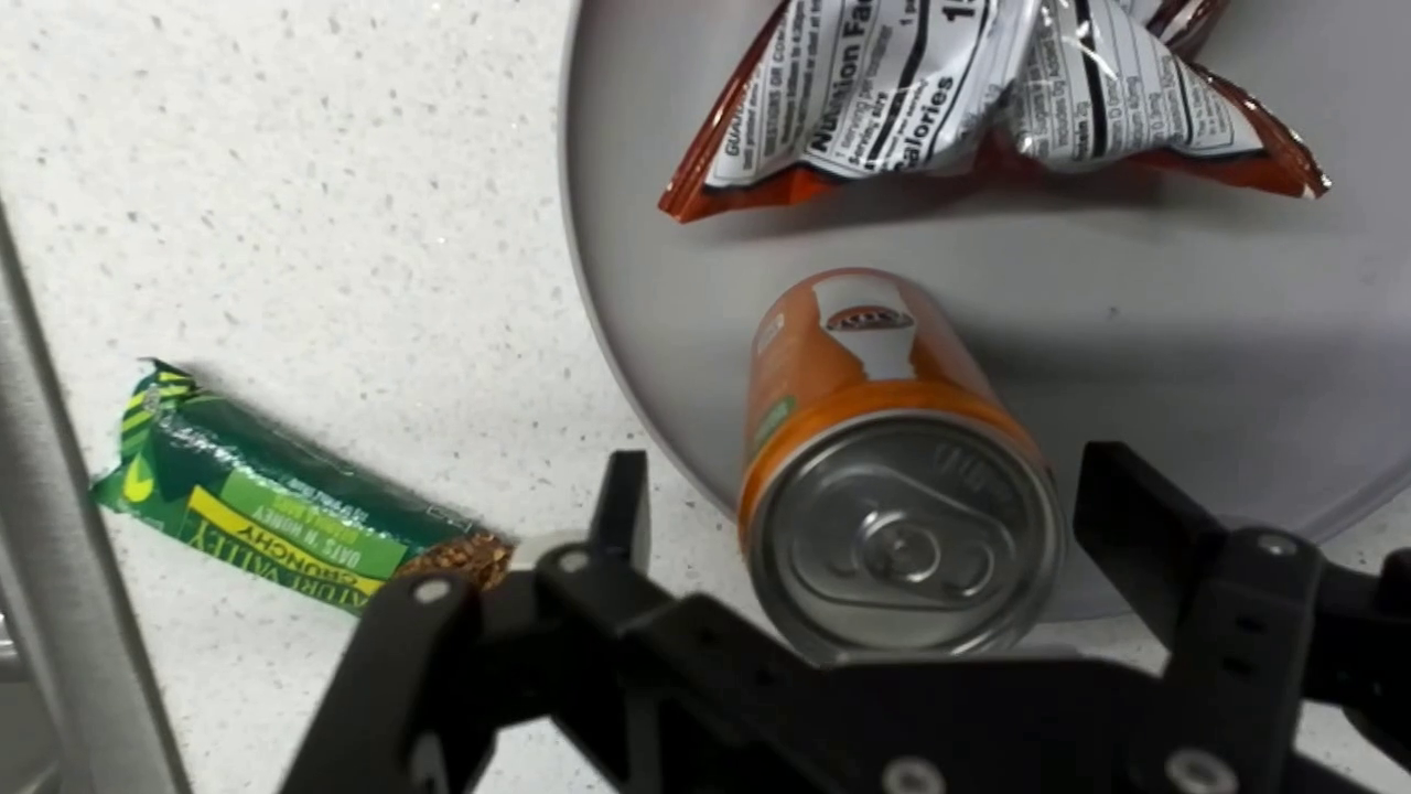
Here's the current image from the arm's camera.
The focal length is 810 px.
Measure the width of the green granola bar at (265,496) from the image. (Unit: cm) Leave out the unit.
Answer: 4.2
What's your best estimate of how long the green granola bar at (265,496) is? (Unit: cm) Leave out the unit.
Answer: 9.5
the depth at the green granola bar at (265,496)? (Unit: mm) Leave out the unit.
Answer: 231
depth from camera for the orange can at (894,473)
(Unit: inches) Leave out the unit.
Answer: 5.3
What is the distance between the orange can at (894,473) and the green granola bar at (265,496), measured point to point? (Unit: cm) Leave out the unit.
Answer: 18.6
